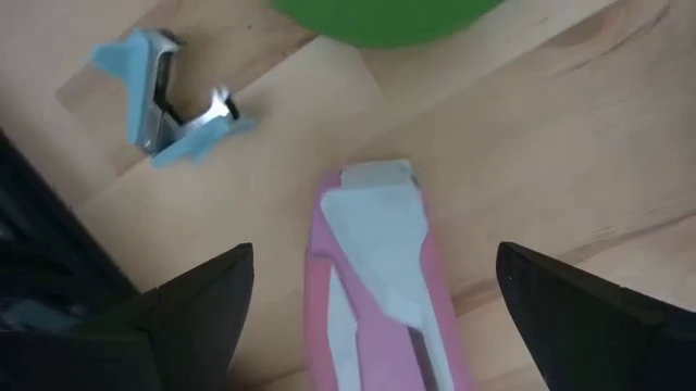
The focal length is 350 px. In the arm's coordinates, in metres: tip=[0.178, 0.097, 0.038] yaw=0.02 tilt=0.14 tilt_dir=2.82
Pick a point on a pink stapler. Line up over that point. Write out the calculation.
Pink stapler: at (375, 273)
Where the gripper would land: (380, 238)
Offset right in the picture ~ -0.002 m
Offset up in the picture ~ -0.015 m
Picture right, in the arm's axes = (cos(yaw), sin(yaw)) = (cos(0.02), sin(0.02)) = (1.000, 0.020)
Picture up, in the arm's axes = (-sin(yaw), cos(yaw)) = (-0.020, 1.000)
Move = offset right * picture right + offset up * picture up = -0.002 * (1.000, 0.020) + (-0.015) * (-0.020, 1.000) = (-0.002, -0.015) m
New position = tip + move = (0.178, 0.097) + (-0.002, -0.015) = (0.176, 0.082) m
Distance to move = sqrt((-0.002)**2 + (-0.015)**2) = 0.015 m
Lined up to begin with (within 0.02 m)? 0.015 < 0.02, so yes
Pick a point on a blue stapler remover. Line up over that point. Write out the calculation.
Blue stapler remover: at (161, 101)
Where the gripper would land: (380, 238)
Offset right in the picture ~ -0.089 m
Offset up in the picture ~ 0.045 m
Picture right, in the arm's axes = (cos(yaw), sin(yaw)) = (cos(0.02), sin(0.02)) = (1.000, 0.020)
Picture up, in the arm's axes = (-sin(yaw), cos(yaw)) = (-0.020, 1.000)
Move = offset right * picture right + offset up * picture up = -0.089 * (1.000, 0.020) + 0.045 * (-0.020, 1.000) = (-0.090, 0.043) m
New position = tip + move = (0.178, 0.097) + (-0.090, 0.043) = (0.088, 0.140) m
Distance to move = sqrt((-0.090)**2 + 0.043**2) = 0.100 m
Lined up to begin with (within 0.02 m)? 0.100 >= 0.02, so no
